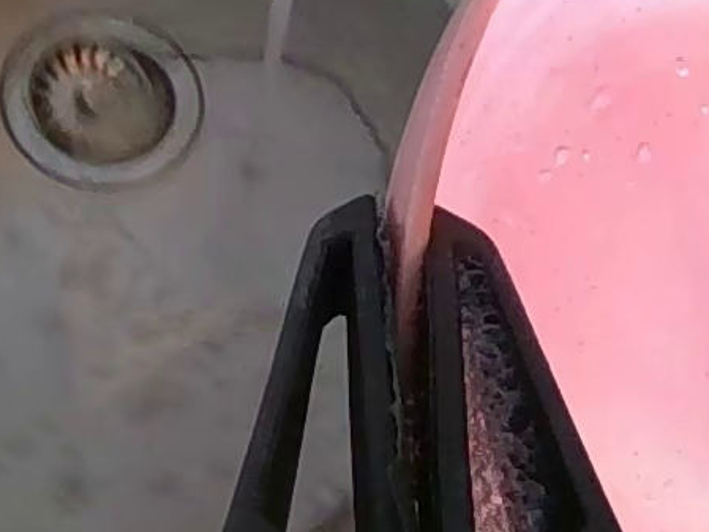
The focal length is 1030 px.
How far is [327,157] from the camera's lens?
1.994 feet

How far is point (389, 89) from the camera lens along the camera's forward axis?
635 millimetres

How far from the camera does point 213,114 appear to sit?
599 millimetres

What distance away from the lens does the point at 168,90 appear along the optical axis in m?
0.595

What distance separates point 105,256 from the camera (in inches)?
21.56

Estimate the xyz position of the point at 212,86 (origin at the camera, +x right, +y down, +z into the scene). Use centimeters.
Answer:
(-8.5, -10.7, 60.4)

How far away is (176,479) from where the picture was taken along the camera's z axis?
512mm

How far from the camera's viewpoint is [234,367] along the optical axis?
0.543 meters

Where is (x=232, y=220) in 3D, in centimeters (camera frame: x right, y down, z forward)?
(-6.9, -2.6, 57.7)

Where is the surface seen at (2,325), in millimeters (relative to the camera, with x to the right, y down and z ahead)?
(-182, 31, 517)

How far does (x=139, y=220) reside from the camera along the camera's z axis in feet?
1.841

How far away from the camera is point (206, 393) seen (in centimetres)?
53.4
